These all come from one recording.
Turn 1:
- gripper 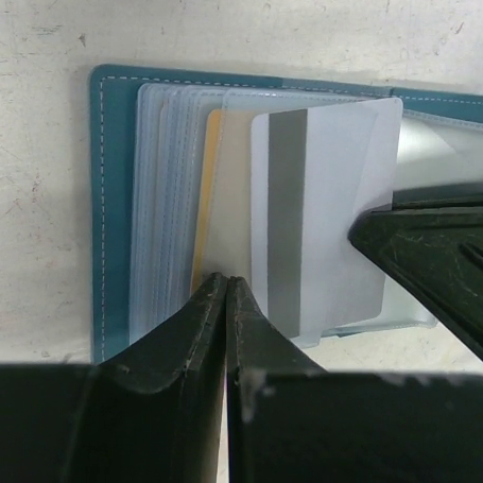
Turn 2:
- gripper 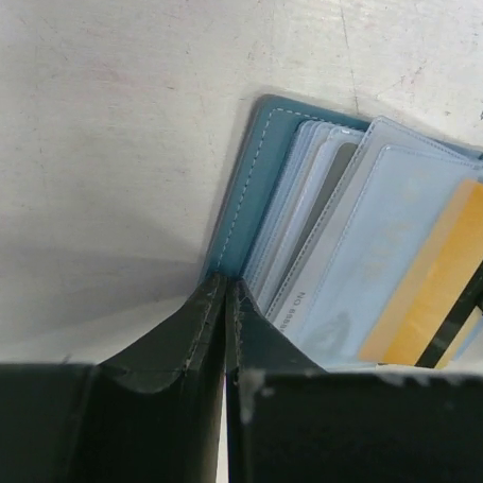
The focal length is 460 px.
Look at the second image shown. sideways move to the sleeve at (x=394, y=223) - right 5.8 cm
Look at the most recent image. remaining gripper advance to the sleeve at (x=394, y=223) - 2.4 cm
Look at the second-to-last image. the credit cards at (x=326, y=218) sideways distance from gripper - right 3.5 cm
